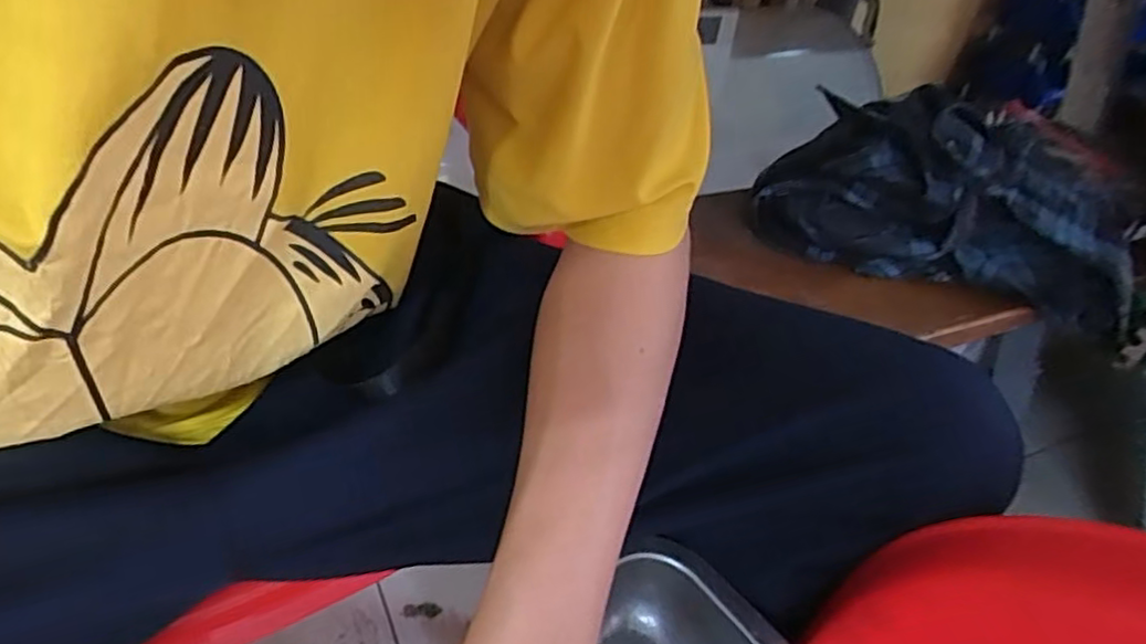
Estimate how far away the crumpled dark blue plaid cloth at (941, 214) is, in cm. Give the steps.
Edge pixels: (752, 185), (1134, 288)
Real span ≈ 35.2 cm
Span in the image = √((1134 - 752)² + (288 - 185)²) = 396 px
Focal length ≈ 720 px
Distance = focal length × real span / span in the image = 720 × 35.2 / 396 = 64.0 cm
